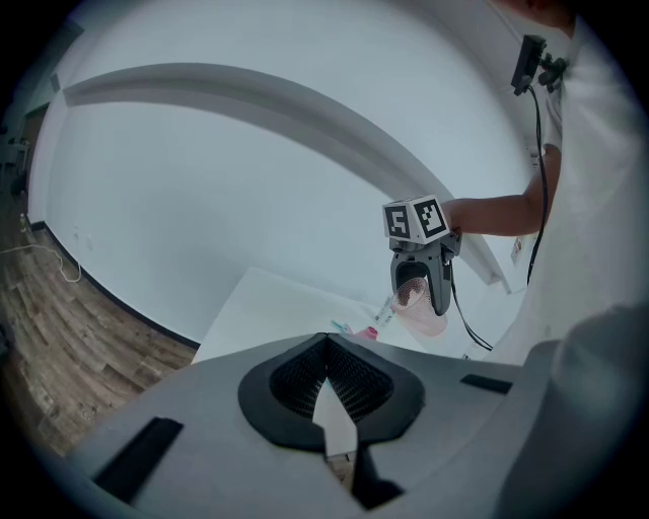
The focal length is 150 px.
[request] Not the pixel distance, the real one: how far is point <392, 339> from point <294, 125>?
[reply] It comes to 100.7 centimetres.
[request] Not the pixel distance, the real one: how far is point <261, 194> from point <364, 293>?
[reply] It comes to 72.1 centimetres.
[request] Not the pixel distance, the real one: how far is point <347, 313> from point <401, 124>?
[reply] It comes to 83.2 centimetres.
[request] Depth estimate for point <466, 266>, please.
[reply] Its depth is about 98.9 centimetres.
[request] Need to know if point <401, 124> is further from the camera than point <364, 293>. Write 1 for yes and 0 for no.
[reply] 0
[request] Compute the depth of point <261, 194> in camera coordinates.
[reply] Close to 59.2 centimetres.
